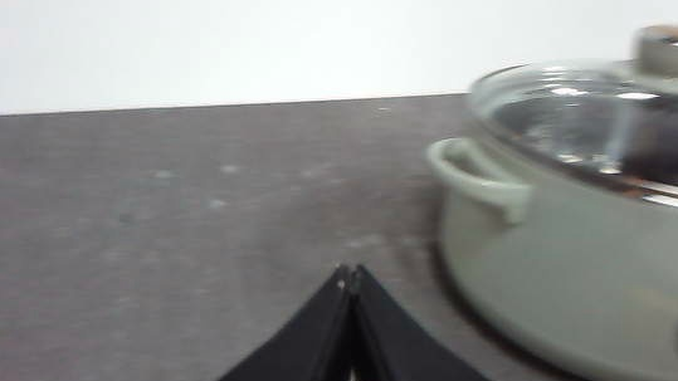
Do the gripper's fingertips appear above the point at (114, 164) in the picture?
no

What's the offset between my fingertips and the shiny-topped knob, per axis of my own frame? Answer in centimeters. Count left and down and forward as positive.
[-18.8, -1.7, +23.6]

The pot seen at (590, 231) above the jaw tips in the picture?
yes

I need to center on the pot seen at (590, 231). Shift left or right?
right

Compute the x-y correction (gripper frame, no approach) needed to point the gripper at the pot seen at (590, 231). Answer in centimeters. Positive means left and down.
[-12.4, +6.4]

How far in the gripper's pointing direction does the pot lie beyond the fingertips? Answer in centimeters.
16.3

